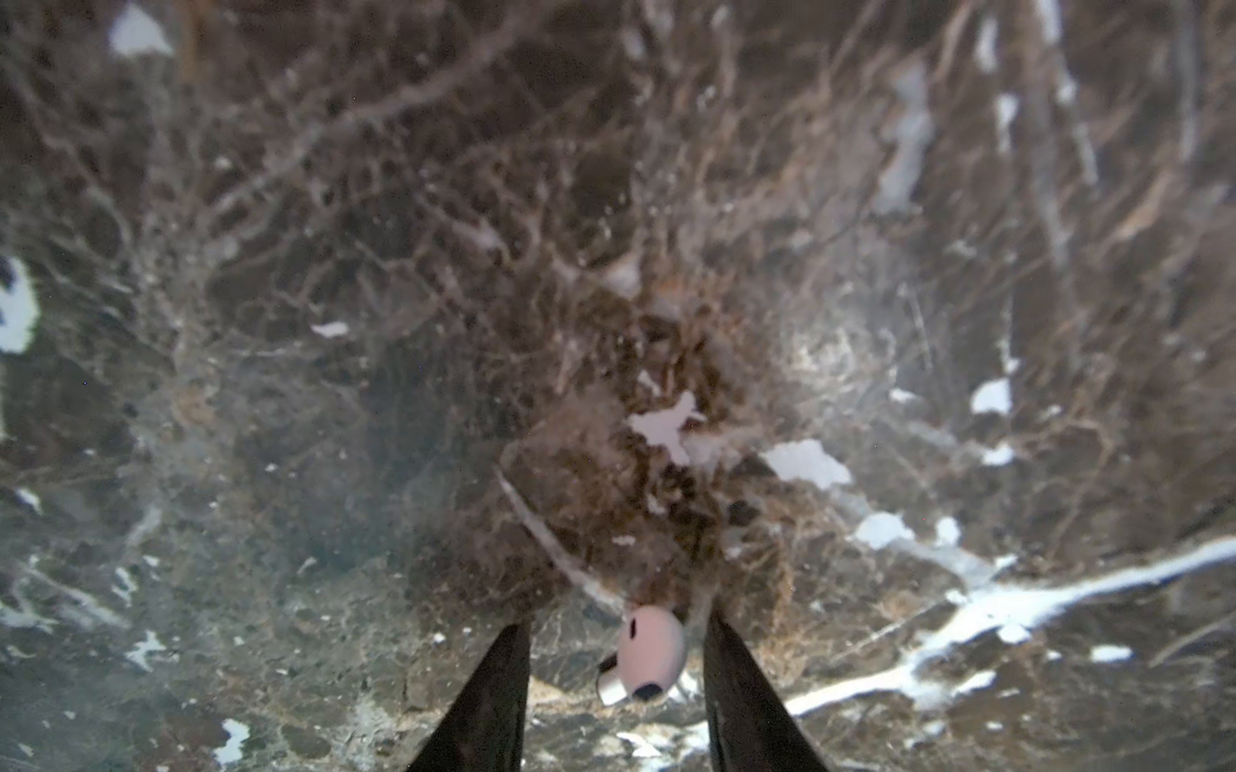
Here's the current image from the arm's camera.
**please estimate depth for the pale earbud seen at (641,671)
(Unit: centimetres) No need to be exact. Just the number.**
8

